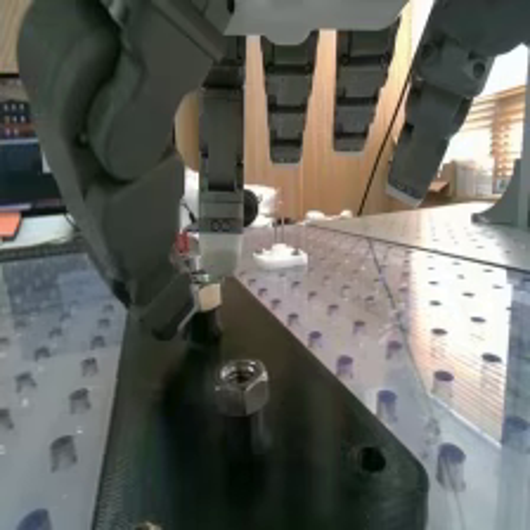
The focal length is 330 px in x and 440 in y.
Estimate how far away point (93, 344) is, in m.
0.162
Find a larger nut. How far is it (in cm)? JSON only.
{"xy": [242, 386], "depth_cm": 7.5}
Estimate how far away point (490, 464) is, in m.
0.080
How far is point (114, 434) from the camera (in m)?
0.087
